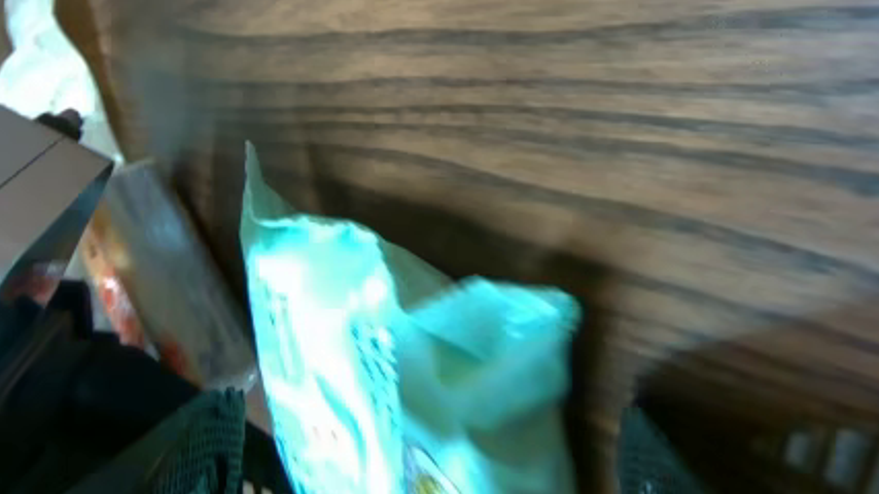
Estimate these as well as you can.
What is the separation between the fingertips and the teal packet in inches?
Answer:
0.4 inches.
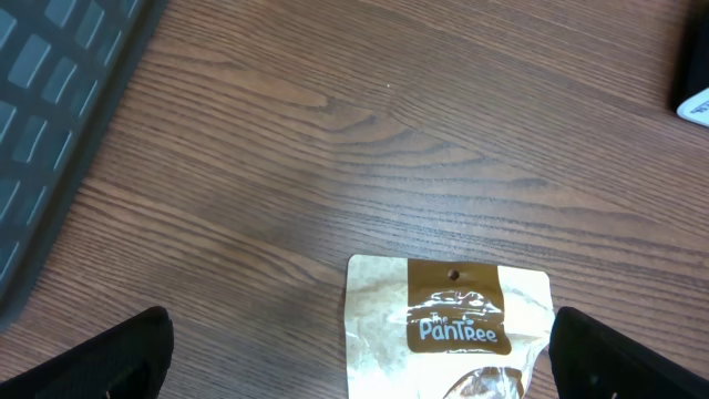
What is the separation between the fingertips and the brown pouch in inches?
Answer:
6.7 inches.
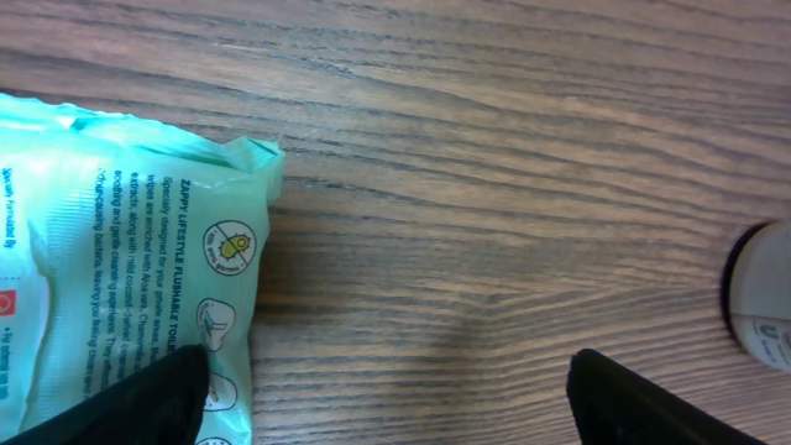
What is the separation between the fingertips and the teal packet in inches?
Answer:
2.7 inches.
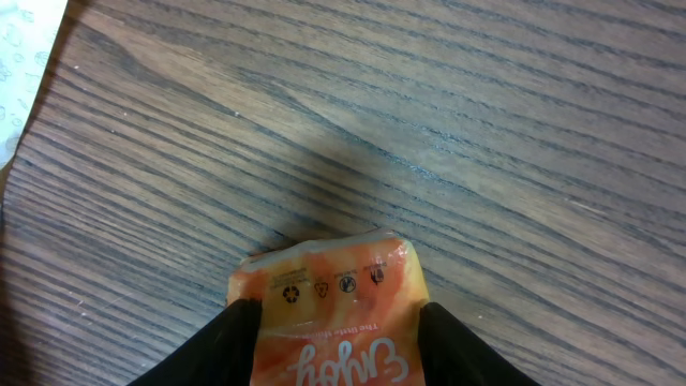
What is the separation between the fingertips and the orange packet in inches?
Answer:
0.4 inches.
